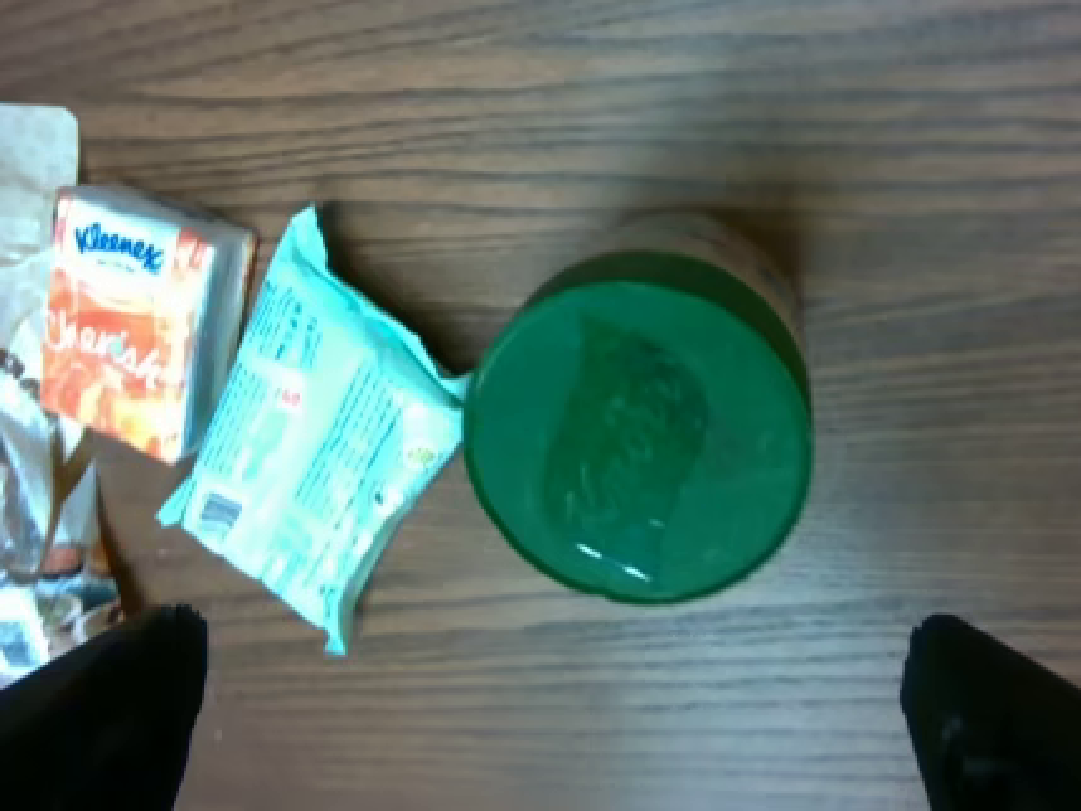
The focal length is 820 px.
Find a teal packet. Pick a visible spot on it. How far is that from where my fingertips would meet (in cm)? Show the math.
Where the fingertips would meet: at (555, 654), depth ≈ 9.5 cm
Teal packet: at (338, 421), depth ≈ 23.6 cm
Forward = object depth - fingertip depth = 23.6 - 9.5 = 14.1 cm
Right of the fingertips ≈ -6.3 cm
Down from the fingertips ≈ -1.5 cm
Straight-line distance = √(forward² + right² + down²) = √(14.1² + (-6.3)² + (-1.5)²) = 15.5 cm
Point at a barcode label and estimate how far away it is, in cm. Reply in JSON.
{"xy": [13, 638], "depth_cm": 29.0}
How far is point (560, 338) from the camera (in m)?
0.15
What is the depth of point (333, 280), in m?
0.22
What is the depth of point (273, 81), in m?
0.23
